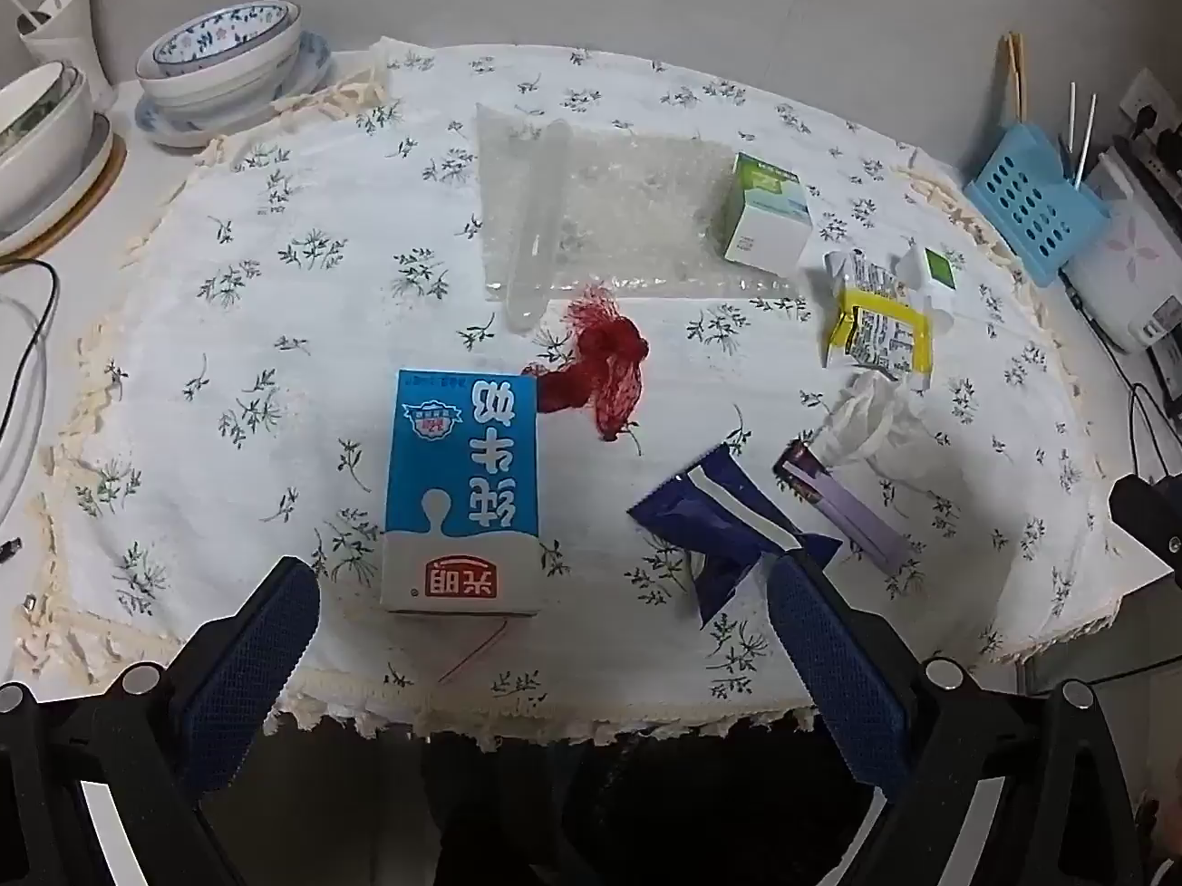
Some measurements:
(1) Which one's further back, the blue milk carton or the flowery cloth?
Solution: The flowery cloth
(2) how wide the blue milk carton is?
Solution: 6.3 cm
(3) Using depth, how far is the blue milk carton seen at x=463, y=550 from the flowery cloth seen at x=312, y=264?
Solution: 21.9 cm
